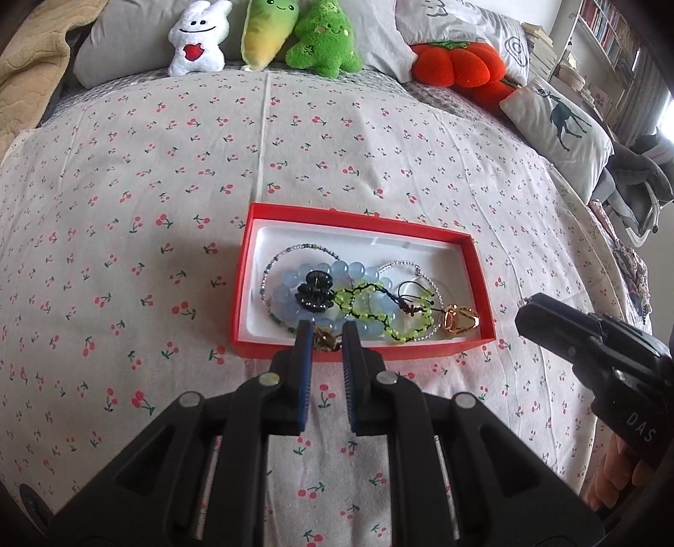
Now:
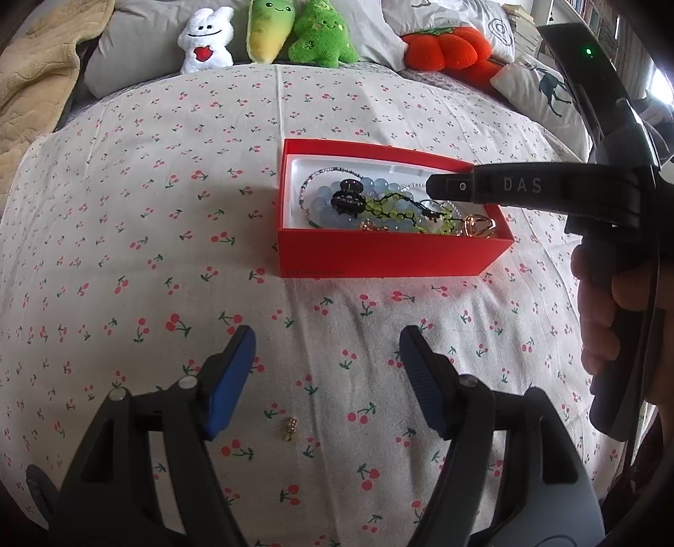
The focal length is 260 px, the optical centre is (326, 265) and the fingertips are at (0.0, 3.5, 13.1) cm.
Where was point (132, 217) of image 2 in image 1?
[97, 264]
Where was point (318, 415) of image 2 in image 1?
[271, 490]
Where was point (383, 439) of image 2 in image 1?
[329, 512]
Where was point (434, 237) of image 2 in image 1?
[404, 348]
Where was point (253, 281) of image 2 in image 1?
[214, 361]
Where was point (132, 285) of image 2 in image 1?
[98, 350]
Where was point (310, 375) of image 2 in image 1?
[265, 459]
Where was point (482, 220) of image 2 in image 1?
[465, 315]
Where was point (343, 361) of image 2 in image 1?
[297, 447]
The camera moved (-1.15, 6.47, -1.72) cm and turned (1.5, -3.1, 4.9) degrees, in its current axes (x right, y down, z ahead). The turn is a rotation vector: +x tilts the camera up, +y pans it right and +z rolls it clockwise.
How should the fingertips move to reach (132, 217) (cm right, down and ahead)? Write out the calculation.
Same point in image 1: (97, 264)
Lens distortion: too large to triangulate
Depth by eye: about 18.9 cm
Right of the camera: about -17.9 cm
Down from the camera: about -4.4 cm
From the fingertips = (right, down, depth) - fingertips = (-17.9, -4.4, 18.9) - (0.0, 3.5, 13.1) = (-17.9, -7.9, 5.8) cm
Between the fingers? no
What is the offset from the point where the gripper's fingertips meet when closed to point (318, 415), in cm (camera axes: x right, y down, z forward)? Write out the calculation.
Same point in image 1: (271, 490)
Lens distortion: too large to triangulate
Depth by eye: about 13.1 cm
Right of the camera: about -0.4 cm
Down from the camera: about 8.6 cm
From the fingertips = (right, down, depth) - fingertips = (-0.4, 8.6, 13.1) - (0.0, 3.5, 13.1) = (-0.4, 5.1, 0.0) cm
Between the fingers? no
